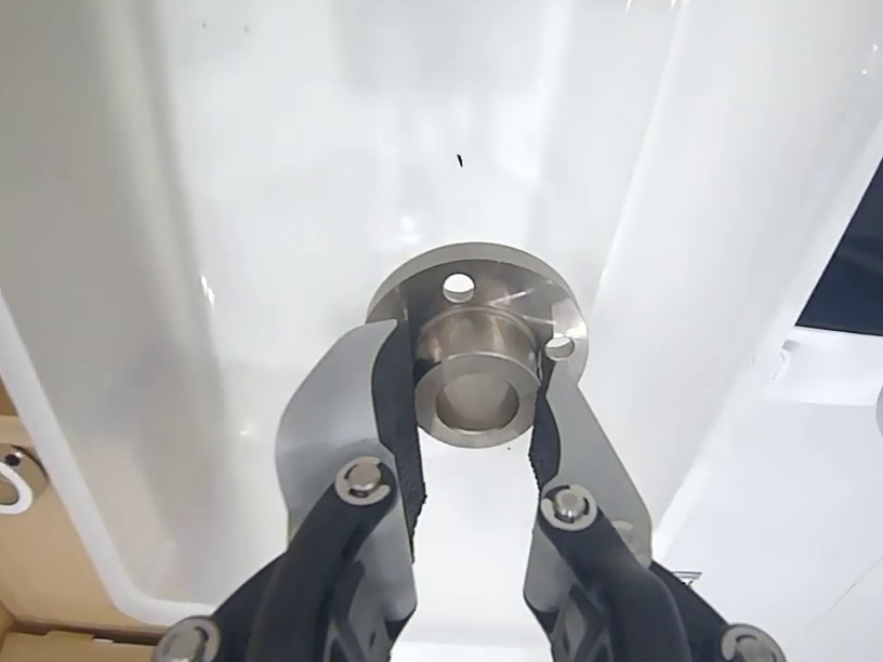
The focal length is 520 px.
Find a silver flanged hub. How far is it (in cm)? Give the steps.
Pixel: (488, 314)
Opposite edges: (415, 372), (573, 294)
Size in the image = √((573 - 415)² + (372 - 294)²) = 176 px
Physical size ≈ 4.4 cm
Distance = focal length × physical size / size in the image = 520 × 4.4 / 176 = 13.0 cm
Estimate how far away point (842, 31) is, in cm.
12.3
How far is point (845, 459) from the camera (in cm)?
128.1
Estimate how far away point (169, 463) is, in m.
0.222
